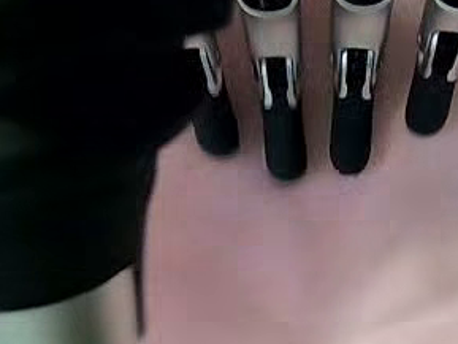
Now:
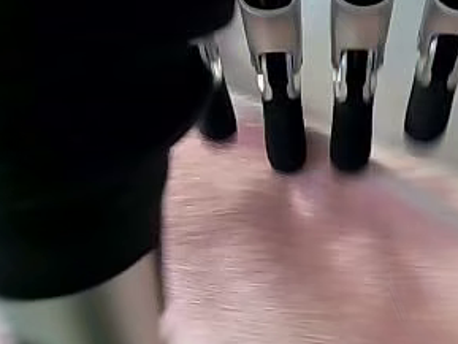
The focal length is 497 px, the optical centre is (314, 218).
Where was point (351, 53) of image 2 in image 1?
on the gripper
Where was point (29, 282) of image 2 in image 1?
on the gripper
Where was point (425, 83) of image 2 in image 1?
on the gripper
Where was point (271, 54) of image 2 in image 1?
on the gripper
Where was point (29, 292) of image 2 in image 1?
on the gripper
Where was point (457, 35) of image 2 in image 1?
on the gripper
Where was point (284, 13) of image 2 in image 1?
on the gripper
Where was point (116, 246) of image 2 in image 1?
on the gripper
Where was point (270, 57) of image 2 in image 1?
on the gripper
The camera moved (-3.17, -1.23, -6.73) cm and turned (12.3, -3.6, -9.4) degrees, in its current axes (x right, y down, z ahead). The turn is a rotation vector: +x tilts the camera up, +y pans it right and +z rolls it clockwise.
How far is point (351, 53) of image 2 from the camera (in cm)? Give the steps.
In image 1: it moves with the camera, so can't triangulate
Estimated depth ≈ 14.4 cm
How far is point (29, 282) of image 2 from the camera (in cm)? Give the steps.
In image 1: it moves with the camera, so can't triangulate
Estimated depth ≈ 6.2 cm
